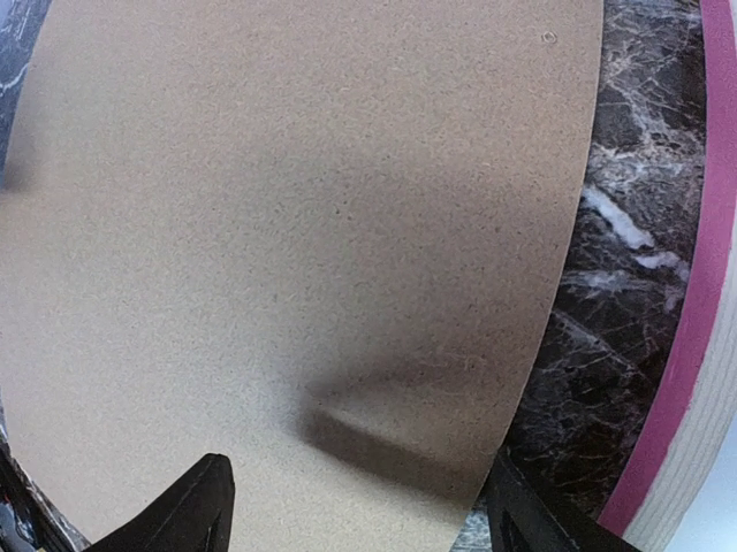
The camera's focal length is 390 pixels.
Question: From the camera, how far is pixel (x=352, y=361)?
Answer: about 10.8 cm

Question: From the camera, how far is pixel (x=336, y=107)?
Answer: about 10.6 cm

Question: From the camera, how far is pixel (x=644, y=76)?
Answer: about 7.4 cm

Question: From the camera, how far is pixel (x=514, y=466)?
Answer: about 8.1 cm

